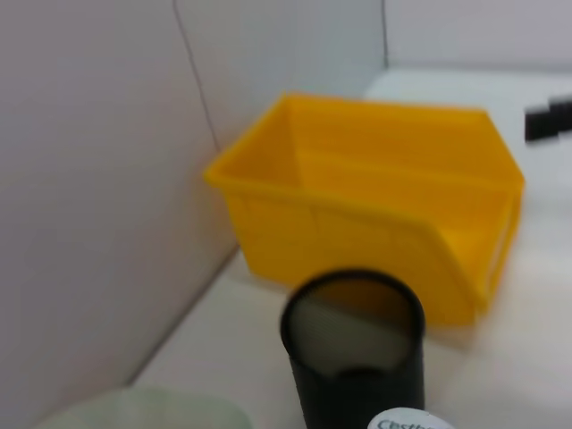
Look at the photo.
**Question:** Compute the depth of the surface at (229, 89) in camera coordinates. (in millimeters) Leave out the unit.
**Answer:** 486

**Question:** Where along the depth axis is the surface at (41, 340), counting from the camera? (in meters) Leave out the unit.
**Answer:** 0.358

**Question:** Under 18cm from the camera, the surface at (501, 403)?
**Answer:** no

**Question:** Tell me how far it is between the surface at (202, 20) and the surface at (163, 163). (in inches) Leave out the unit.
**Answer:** 4.7

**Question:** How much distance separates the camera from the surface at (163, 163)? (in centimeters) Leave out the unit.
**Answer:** 42.8

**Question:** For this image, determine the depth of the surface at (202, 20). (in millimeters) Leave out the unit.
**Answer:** 440

